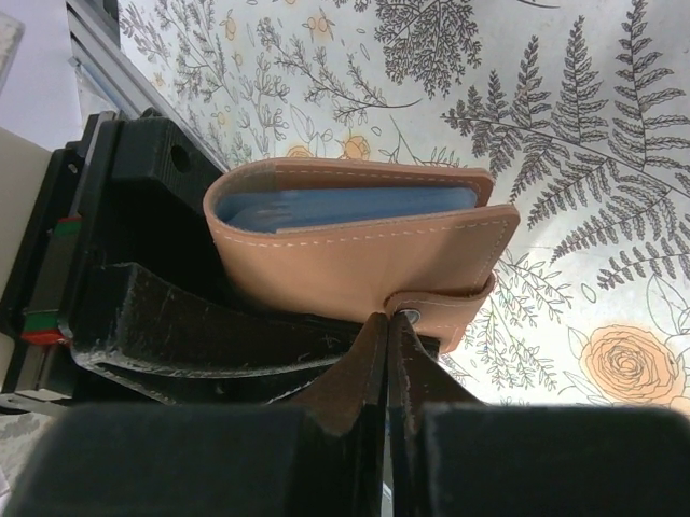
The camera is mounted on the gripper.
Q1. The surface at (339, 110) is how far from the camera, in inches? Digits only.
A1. 10.3

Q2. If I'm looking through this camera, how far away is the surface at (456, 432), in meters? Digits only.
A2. 0.031

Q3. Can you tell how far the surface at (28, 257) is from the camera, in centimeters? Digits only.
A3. 11.0

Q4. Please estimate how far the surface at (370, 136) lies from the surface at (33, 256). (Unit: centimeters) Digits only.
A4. 17.7

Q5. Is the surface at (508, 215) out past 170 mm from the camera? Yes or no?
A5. no

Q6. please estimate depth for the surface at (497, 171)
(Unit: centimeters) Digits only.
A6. 20.2

